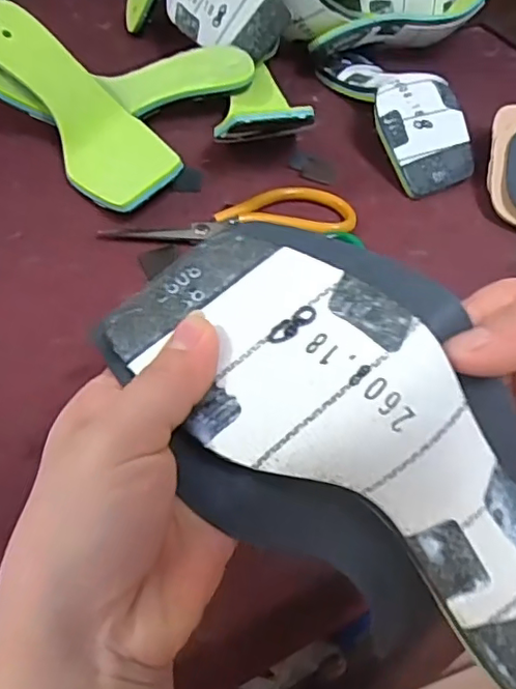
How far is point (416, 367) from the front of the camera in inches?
8.03

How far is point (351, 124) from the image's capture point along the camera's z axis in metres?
0.577

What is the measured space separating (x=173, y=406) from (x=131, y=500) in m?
0.035

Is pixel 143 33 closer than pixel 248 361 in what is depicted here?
No

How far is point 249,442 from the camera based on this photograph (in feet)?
0.650

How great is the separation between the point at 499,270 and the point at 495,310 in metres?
0.274

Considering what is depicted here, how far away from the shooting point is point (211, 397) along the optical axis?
0.691ft

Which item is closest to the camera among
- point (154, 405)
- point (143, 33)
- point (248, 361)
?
point (154, 405)

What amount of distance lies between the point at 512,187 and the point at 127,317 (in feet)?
1.253

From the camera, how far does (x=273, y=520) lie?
206mm

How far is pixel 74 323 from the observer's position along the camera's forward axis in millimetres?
424

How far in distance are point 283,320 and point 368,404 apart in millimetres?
44

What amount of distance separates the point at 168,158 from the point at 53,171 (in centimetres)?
9.9

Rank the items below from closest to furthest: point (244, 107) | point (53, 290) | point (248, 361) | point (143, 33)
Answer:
1. point (248, 361)
2. point (53, 290)
3. point (244, 107)
4. point (143, 33)

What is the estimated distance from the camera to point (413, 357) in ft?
0.672

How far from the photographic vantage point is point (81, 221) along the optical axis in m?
0.483

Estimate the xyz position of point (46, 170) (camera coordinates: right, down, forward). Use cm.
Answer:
(-17.6, -14.4, 51.5)

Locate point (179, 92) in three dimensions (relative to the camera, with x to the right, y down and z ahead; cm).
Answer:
(-6.8, -21.8, 53.7)

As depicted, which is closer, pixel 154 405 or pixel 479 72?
pixel 154 405

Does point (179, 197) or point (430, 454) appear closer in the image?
point (430, 454)

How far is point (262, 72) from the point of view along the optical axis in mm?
581

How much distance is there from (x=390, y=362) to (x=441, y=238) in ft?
1.064

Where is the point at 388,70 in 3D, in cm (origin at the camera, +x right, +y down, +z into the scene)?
(12.6, -26.4, 59.5)
